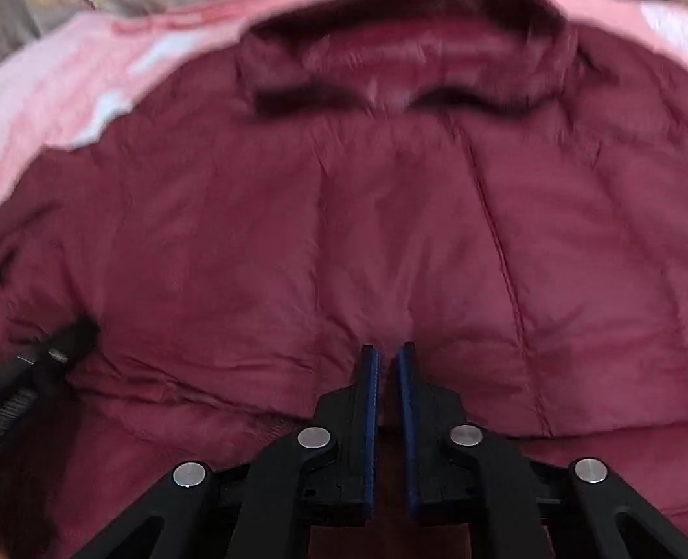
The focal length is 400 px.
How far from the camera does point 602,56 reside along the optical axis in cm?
18.0

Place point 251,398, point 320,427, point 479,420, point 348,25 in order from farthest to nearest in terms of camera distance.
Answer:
point 348,25 > point 251,398 > point 479,420 > point 320,427

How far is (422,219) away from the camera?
0.499 feet

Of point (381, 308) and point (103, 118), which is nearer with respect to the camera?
point (381, 308)

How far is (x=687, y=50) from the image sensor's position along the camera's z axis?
21.9 cm

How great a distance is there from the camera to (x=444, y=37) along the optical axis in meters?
0.23

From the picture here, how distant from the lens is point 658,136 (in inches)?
5.89

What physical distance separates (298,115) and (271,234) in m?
0.10

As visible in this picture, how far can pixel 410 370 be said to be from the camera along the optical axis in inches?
4.17

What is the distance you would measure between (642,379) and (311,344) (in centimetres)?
11.1

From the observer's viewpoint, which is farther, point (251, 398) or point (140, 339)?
point (140, 339)

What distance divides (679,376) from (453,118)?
16.1cm

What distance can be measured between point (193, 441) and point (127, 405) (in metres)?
0.04

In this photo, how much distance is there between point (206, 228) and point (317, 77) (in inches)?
5.03

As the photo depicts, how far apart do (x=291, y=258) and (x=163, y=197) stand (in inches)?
3.94

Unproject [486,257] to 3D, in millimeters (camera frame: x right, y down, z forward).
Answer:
(50, -8, 136)

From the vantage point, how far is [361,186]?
17.6cm

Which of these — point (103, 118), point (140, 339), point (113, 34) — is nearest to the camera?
point (140, 339)

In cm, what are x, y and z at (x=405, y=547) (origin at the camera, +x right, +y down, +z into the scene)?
(1.4, 7.4, 9.1)

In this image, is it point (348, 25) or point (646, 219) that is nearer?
point (646, 219)

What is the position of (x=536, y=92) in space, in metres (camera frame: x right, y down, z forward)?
(0.095, -0.094, 0.169)

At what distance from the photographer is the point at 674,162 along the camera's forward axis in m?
0.14

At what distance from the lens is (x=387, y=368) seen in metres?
0.12
